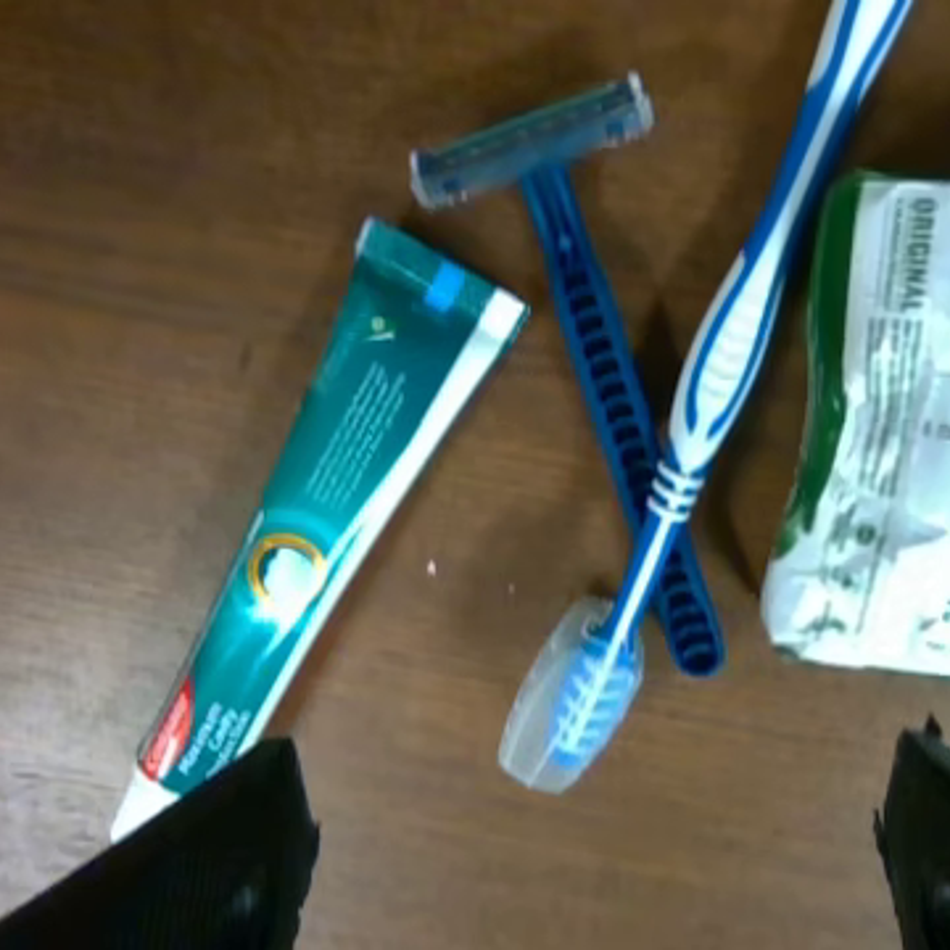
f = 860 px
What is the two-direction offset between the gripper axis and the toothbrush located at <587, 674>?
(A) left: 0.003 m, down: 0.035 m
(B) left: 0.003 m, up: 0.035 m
(A)
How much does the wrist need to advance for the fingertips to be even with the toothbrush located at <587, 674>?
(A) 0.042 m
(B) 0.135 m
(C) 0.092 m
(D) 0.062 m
(D)
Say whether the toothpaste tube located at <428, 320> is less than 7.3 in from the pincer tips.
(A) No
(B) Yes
(B)
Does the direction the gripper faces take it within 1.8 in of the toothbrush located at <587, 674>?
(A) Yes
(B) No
(A)
